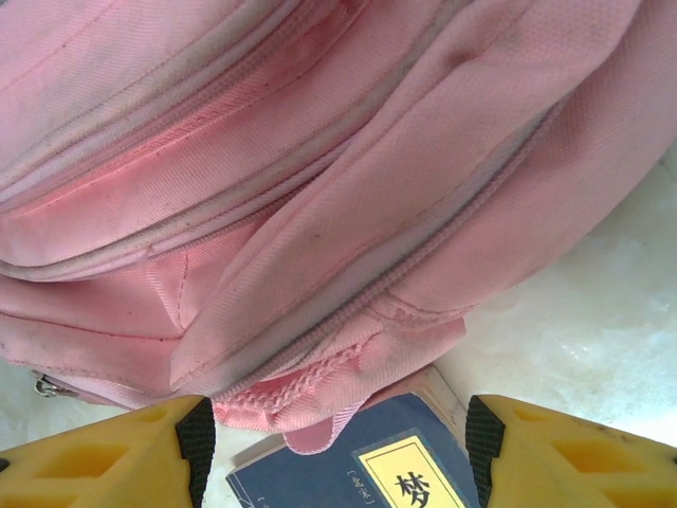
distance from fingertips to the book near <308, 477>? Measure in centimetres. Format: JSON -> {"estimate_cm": 10.5}
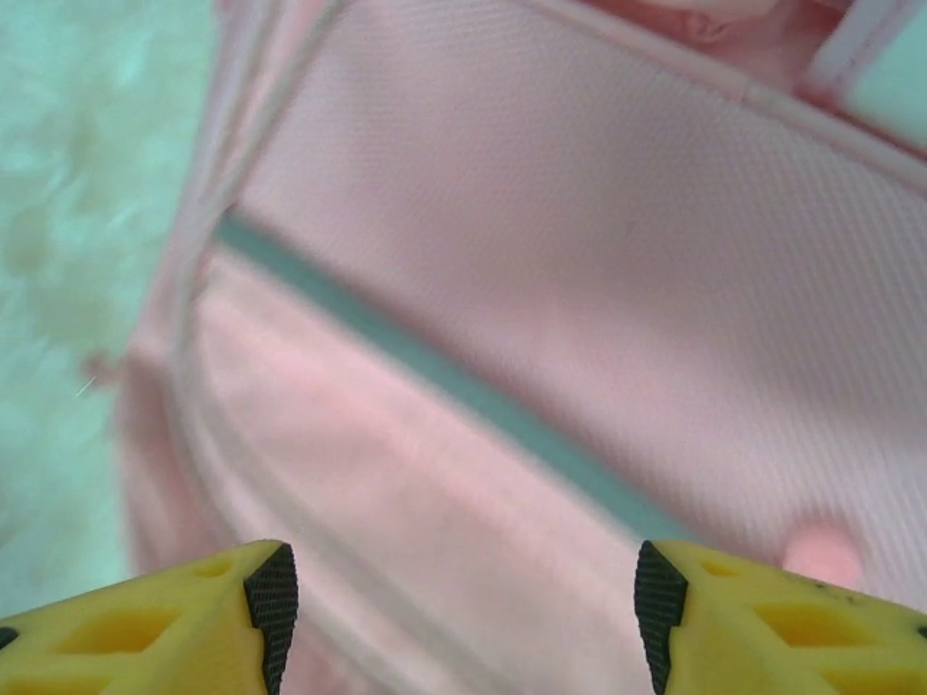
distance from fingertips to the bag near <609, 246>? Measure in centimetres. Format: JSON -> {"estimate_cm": 7.7}
